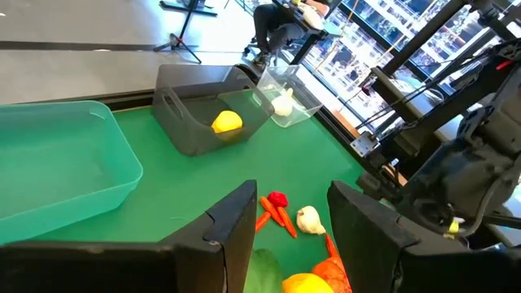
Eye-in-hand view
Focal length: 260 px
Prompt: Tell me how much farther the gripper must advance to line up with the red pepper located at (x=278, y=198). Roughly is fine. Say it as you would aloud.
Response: thirty centimetres

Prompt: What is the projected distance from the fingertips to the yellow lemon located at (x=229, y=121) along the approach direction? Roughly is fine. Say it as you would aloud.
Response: thirty-six centimetres

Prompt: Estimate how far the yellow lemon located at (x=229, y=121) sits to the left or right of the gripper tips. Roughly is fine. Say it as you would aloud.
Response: left: seven centimetres

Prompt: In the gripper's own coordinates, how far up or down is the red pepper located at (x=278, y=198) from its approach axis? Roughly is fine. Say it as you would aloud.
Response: down: eighteen centimetres

